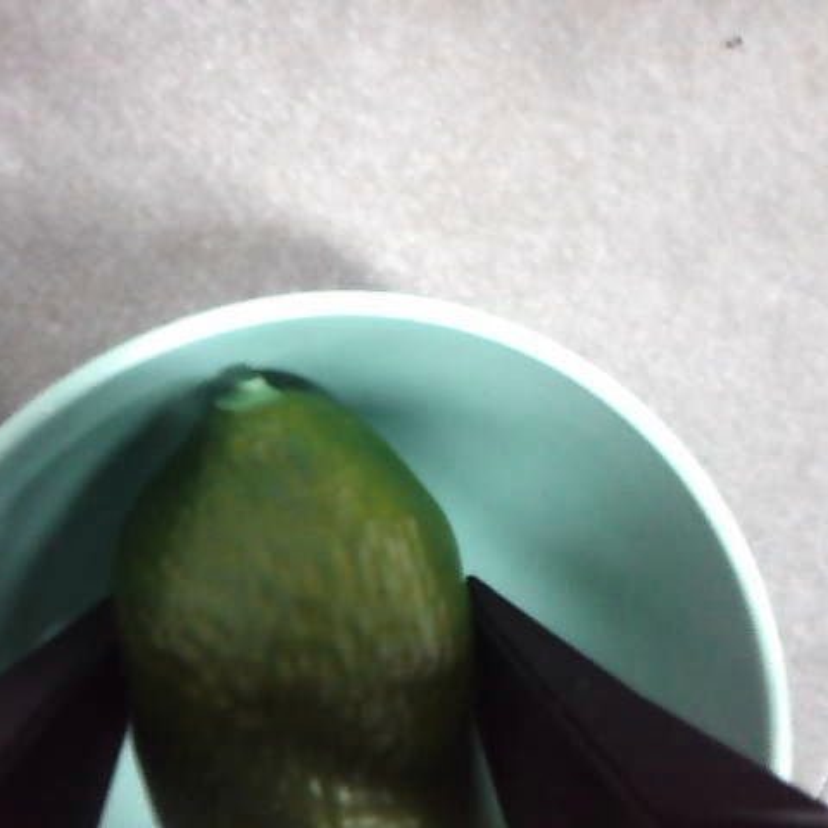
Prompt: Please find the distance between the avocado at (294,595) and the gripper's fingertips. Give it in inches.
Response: It's 1.5 in.

